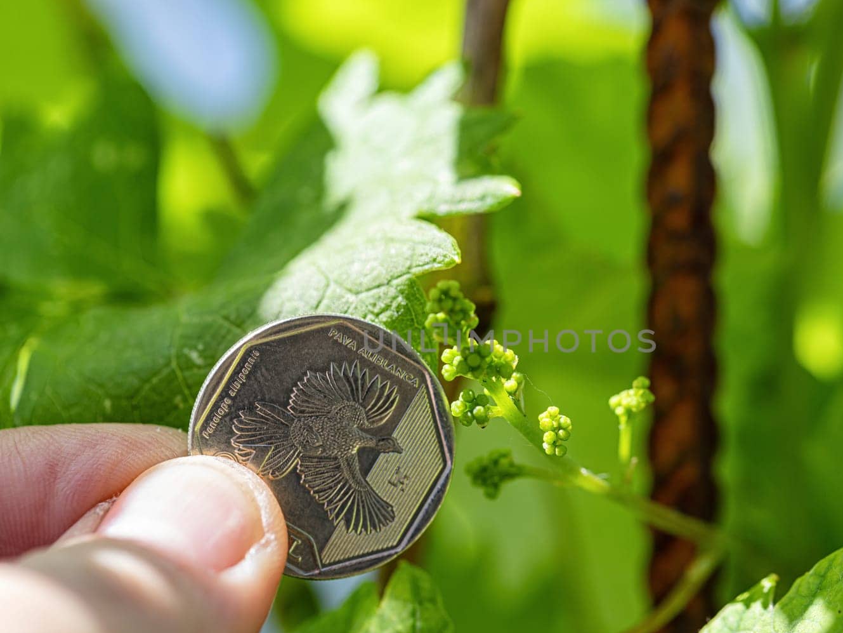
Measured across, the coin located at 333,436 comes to 2.5 cm.
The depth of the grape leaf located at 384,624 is 13.7 cm.
